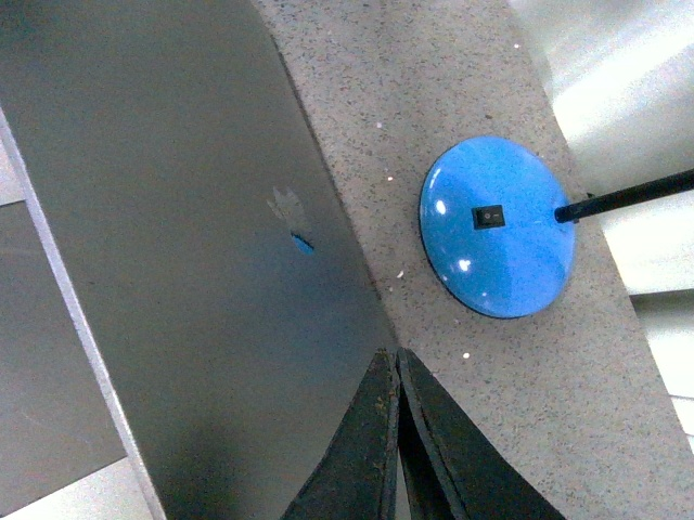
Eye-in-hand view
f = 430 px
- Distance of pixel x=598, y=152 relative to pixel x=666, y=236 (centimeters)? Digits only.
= 9.1
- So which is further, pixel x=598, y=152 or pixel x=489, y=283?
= pixel x=598, y=152
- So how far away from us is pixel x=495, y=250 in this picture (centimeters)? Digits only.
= 29.7
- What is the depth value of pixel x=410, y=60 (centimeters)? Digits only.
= 32.9
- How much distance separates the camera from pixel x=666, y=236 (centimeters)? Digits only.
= 33.3
